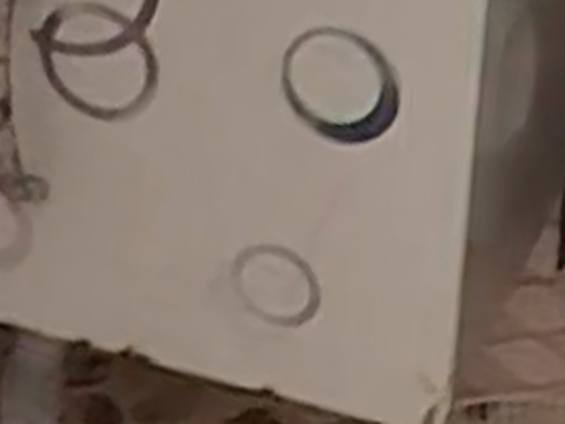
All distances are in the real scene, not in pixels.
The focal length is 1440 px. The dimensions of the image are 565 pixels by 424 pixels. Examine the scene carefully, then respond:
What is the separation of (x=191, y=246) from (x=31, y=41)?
13.1cm

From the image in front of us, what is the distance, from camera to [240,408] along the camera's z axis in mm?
1255

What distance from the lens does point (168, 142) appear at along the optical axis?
746 mm

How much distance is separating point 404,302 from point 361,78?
4.88 inches

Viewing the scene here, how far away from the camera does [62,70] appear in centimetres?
74.8

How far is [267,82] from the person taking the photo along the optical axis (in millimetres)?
706

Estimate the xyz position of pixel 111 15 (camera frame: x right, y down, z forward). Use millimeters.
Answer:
(-82, -95, 720)

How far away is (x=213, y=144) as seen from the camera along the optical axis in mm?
737

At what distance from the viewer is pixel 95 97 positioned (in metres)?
0.749

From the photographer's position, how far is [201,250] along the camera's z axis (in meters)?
0.770

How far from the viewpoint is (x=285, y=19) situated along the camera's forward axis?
681 millimetres

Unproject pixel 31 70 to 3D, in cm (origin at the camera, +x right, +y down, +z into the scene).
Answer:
(-12.4, -7.1, 75.3)

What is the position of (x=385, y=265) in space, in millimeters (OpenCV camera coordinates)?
(52, 27, 731)

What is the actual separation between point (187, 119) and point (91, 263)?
0.367 feet

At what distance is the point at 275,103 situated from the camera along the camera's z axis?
711 millimetres
